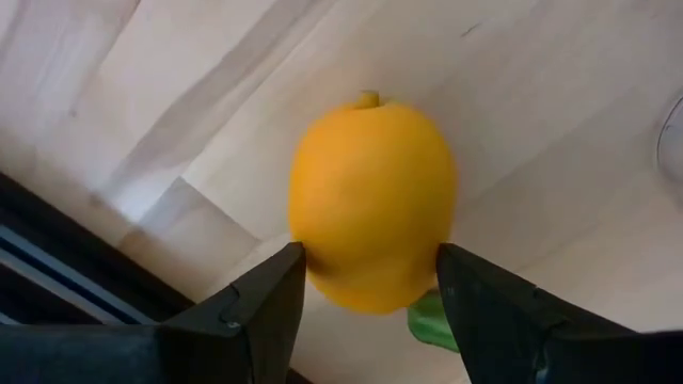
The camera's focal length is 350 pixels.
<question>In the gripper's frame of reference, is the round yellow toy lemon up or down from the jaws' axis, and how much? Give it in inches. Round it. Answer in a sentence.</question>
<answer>In the tool frame, the up-or-down offset from the tool line to the round yellow toy lemon is 1 inch up.</answer>
